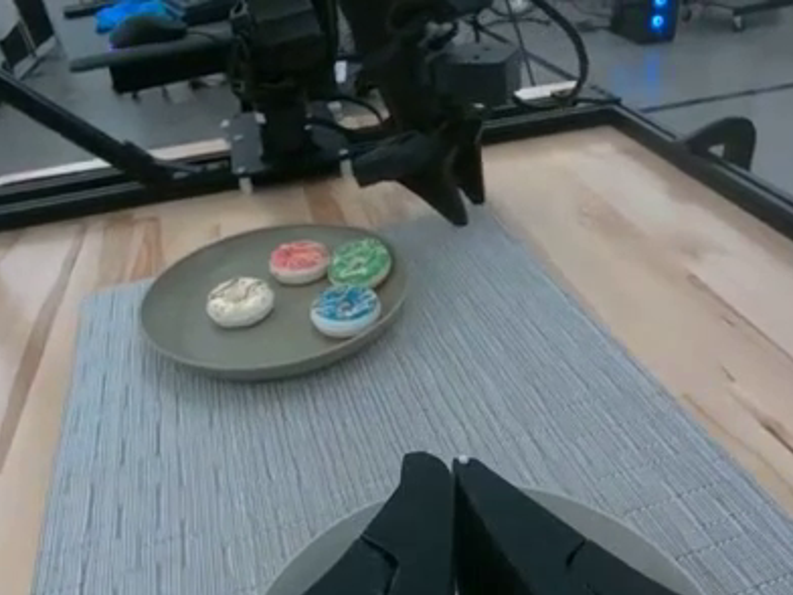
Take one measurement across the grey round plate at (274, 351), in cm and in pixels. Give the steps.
Real size: about 19.6 cm
Edge pixels: (143, 325), (406, 281)
Apparent size = sqrt((406 - 143)^2 + (325 - 281)^2) = 267 px
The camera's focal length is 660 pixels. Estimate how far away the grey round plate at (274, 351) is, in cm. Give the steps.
Distance from the camera = focal length * real size / apparent size = 660 * 19.6 / 267 = 48.4 cm
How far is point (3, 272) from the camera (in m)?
0.594
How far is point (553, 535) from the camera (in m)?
0.076
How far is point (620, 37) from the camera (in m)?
4.432
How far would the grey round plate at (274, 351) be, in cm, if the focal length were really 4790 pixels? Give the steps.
Distance from the camera = focal length * real size / apparent size = 4790 * 19.6 / 267 = 351.6 cm
